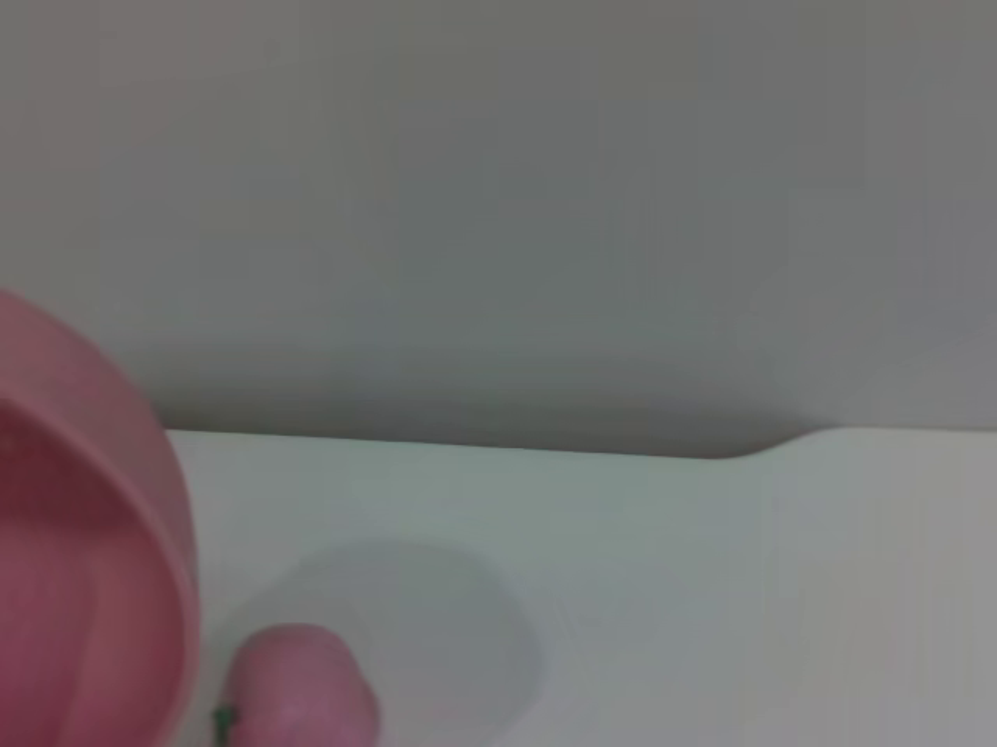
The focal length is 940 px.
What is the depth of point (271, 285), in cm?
45.4
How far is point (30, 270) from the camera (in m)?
0.491
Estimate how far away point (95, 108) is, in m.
0.407
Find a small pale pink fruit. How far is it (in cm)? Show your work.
Location: (296, 693)
Endpoints: (226, 685), (368, 685)
Span in pixels = 368 − 226 = 142 px
Actual span ≈ 5.0 cm
Distance from the camera = focal length × actual span / span in pixels = 940 × 5.0 / 142 = 33.1 cm
